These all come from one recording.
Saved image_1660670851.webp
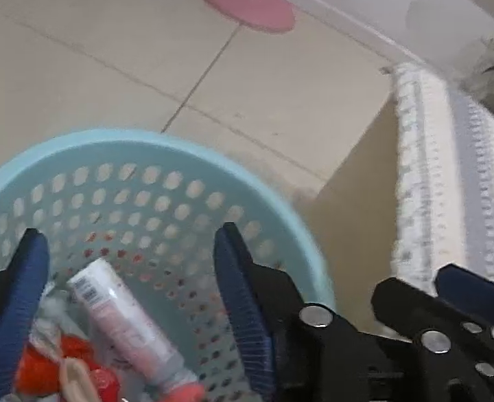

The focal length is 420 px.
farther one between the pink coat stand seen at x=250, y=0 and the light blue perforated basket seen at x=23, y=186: the pink coat stand
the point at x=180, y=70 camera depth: 99.9 cm
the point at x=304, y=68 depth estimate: 126.6 cm
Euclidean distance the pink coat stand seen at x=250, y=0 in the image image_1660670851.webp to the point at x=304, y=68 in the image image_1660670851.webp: 35.7 cm
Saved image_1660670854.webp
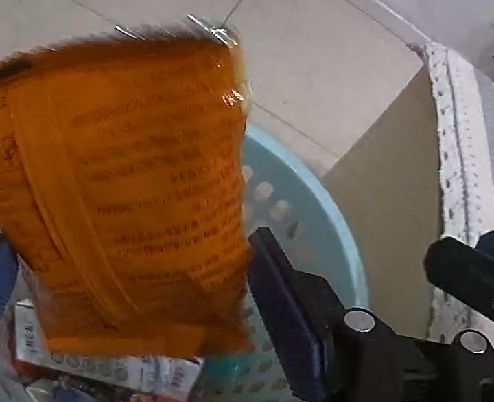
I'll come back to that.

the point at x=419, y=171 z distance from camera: 36.1 cm
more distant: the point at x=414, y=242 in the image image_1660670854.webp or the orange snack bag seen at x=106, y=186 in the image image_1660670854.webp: the point at x=414, y=242 in the image image_1660670854.webp
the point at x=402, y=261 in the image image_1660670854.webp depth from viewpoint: 31.1 cm
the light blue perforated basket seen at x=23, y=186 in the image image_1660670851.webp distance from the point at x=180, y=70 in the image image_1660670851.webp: 78.1 cm
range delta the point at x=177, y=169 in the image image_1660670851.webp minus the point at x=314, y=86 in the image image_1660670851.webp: -85.3 cm
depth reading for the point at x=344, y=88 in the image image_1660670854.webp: 111.6 cm
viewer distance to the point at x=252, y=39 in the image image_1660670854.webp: 104.0 cm
